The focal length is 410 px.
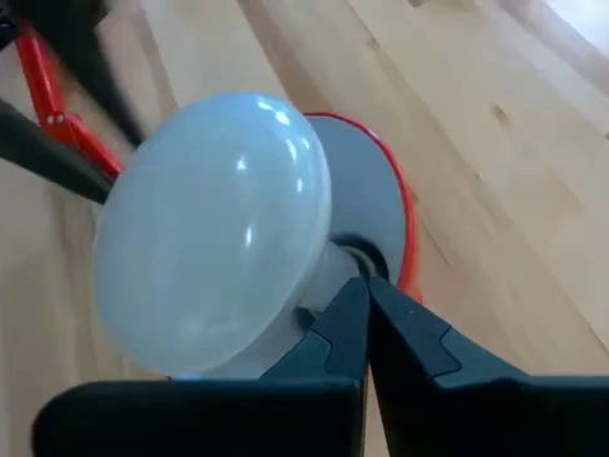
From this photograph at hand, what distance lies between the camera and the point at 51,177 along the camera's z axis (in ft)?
0.550

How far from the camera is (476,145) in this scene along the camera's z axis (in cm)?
29.3

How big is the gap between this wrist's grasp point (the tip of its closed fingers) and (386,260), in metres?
0.030

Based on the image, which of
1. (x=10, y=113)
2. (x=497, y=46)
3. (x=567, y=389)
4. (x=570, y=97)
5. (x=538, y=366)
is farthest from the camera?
(x=497, y=46)

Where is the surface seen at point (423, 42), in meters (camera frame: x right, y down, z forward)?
(0.102, -0.160, 0.346)

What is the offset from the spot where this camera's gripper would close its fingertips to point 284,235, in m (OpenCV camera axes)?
(-0.026, -0.017, 0.011)

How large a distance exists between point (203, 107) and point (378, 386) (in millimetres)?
106

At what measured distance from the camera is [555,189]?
0.867ft

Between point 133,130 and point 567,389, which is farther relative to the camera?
point 133,130

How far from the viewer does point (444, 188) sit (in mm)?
285

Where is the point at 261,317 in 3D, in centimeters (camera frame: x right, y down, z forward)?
(-1.2, 2.5, 11.7)

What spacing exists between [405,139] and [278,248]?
0.222 m

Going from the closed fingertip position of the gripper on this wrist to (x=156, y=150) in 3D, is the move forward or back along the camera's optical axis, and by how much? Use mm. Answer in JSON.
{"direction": "forward", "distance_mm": 35}

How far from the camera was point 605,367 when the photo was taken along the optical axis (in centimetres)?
21.5

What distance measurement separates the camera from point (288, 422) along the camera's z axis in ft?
0.114

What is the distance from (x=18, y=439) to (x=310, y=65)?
354 mm

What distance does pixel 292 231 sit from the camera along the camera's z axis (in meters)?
0.118

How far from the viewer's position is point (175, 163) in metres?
0.137

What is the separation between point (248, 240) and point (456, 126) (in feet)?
0.786

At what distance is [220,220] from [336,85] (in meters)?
0.260

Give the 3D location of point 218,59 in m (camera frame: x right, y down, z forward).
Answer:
(-0.081, -0.161, 0.400)

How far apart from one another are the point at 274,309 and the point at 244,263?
0.051 ft

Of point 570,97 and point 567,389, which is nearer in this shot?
point 567,389

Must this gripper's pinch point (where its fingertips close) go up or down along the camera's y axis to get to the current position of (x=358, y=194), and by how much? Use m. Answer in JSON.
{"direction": "up", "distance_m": 0.031}

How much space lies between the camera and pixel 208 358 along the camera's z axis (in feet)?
0.387

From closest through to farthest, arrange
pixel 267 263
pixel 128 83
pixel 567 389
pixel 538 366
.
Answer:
pixel 567 389 → pixel 267 263 → pixel 538 366 → pixel 128 83

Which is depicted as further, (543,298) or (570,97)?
(570,97)
